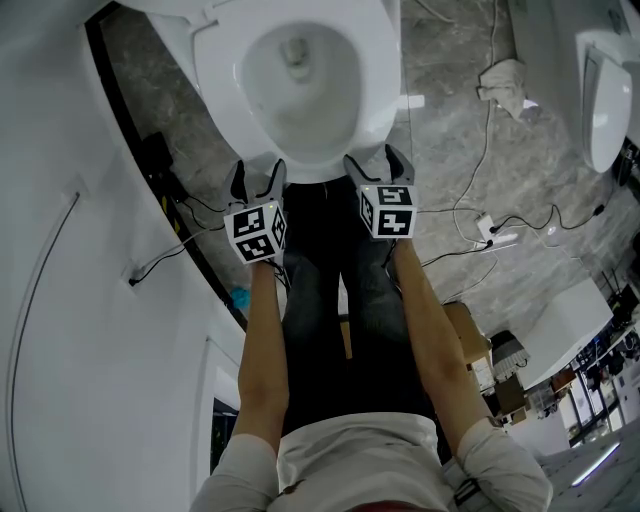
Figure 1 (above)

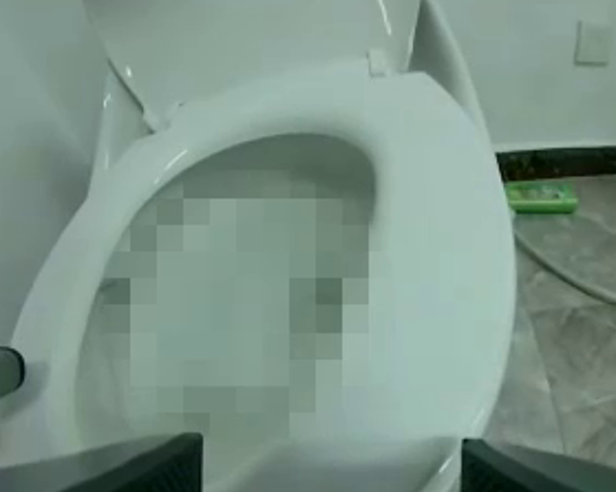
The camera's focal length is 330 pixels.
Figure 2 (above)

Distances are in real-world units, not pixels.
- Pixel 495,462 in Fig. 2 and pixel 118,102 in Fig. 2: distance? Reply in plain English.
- The distance from pixel 495,462 in Fig. 2 to pixel 118,102 in Fig. 2 is 48.0 centimetres.
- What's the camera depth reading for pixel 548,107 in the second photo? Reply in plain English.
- Looking through the camera, pixel 548,107 in the second photo is about 63.2 centimetres away.
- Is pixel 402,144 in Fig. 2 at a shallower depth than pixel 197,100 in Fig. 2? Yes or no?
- yes
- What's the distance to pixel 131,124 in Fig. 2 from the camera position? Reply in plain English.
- Pixel 131,124 in Fig. 2 lies at roughly 38.9 centimetres from the camera.
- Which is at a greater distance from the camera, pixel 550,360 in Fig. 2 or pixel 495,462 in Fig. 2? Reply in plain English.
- Comparing pixel 495,462 in Fig. 2 and pixel 550,360 in Fig. 2, the more distant object is pixel 550,360 in Fig. 2.
